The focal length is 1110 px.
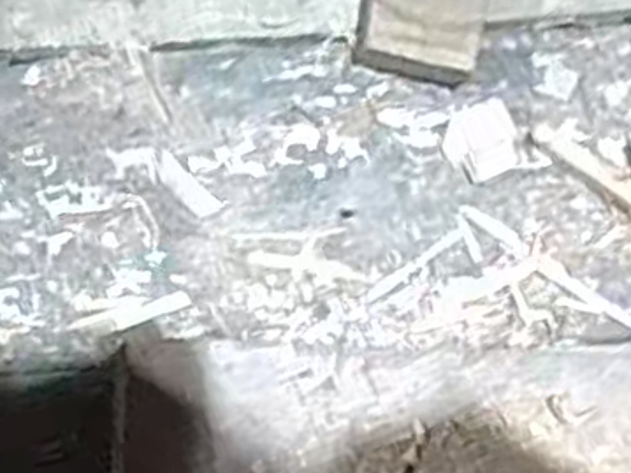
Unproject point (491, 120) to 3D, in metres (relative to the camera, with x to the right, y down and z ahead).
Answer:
(0.090, -0.060, 0.595)

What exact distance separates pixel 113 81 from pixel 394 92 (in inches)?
5.99

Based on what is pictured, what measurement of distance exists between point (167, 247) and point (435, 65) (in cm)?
16.6

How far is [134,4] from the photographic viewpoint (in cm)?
61.2

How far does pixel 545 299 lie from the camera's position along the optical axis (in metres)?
0.582

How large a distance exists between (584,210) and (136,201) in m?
0.234

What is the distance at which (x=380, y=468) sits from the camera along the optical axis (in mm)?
493

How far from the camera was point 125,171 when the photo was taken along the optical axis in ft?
1.918

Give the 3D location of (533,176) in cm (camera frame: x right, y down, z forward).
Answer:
(11.2, -3.1, 60.0)

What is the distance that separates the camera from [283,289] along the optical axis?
0.572m

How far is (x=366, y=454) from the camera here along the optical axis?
1.621 feet

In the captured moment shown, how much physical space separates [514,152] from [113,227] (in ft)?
0.696

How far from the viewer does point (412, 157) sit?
59.7 cm

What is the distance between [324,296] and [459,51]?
5.61 inches

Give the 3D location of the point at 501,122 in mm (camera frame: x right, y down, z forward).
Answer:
(95, -59, 594)

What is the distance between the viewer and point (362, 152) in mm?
597

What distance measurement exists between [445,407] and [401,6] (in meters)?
0.209

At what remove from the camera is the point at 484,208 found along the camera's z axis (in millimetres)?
589
